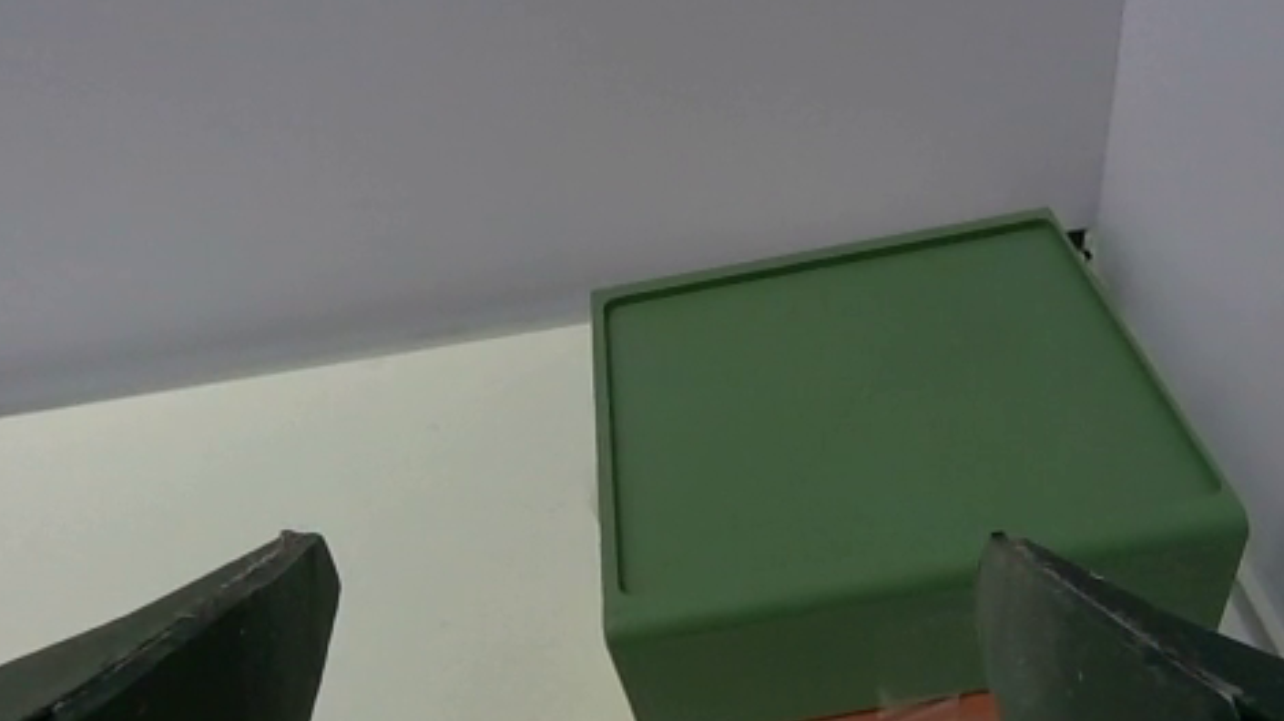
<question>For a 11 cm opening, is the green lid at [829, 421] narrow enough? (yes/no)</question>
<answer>no</answer>
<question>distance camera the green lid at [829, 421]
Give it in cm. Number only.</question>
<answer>37.5</answer>
